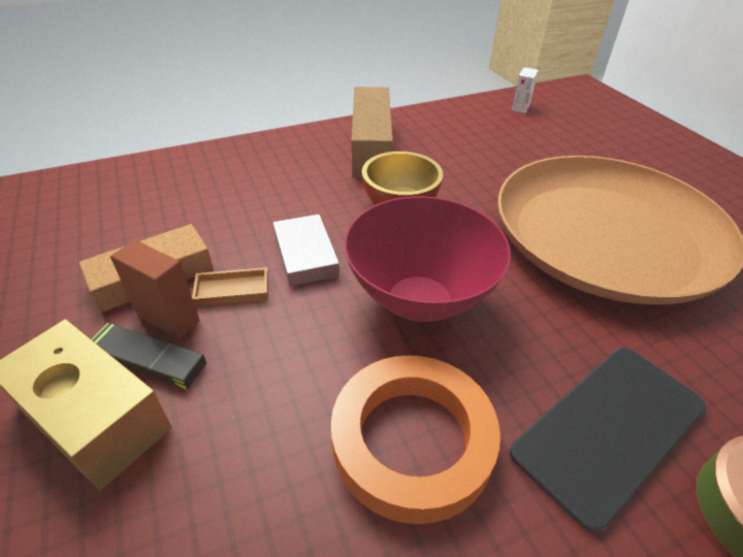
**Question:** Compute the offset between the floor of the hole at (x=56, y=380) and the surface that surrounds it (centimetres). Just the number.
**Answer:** 1.2

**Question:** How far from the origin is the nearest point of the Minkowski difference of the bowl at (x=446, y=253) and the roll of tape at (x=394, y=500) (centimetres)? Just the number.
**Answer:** 3.0

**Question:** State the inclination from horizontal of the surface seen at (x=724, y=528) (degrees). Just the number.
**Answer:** 90

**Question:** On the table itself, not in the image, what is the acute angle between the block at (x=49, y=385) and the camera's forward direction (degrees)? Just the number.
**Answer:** 55

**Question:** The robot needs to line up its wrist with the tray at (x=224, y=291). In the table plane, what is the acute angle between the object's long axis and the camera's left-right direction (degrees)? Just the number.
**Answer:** 8

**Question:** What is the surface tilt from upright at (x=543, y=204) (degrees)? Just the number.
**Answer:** 90

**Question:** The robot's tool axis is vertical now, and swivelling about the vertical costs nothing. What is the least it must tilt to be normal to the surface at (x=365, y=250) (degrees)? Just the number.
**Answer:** 60

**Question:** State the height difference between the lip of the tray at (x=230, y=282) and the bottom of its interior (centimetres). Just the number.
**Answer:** 0.8

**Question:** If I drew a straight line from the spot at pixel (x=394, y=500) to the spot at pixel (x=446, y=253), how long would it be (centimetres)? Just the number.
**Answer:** 23.7

